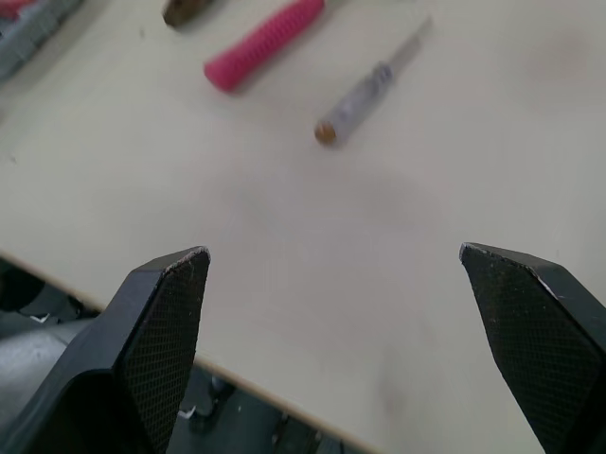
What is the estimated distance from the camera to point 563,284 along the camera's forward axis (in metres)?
0.068

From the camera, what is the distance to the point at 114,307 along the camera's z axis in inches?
2.55

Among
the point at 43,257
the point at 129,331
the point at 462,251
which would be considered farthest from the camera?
the point at 43,257

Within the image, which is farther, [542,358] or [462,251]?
[462,251]

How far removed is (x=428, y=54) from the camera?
25.3 cm

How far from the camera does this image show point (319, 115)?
9.29 inches

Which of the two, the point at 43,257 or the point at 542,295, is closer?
the point at 542,295

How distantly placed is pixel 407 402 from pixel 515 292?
102mm

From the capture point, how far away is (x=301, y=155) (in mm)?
225

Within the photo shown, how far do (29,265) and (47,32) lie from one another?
0.174m

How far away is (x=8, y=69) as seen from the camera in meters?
0.246

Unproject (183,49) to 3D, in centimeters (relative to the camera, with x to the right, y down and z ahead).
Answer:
(-8.7, -12.8, 26.1)

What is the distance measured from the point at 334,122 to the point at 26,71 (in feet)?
0.723

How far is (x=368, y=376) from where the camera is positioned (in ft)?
0.548

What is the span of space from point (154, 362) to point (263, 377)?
0.121 meters

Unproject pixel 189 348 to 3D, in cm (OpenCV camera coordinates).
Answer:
(-2.6, 2.7, 8.3)

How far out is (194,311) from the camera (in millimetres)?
88

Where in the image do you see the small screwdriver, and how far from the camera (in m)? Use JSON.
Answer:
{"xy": [369, 84], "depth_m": 0.235}
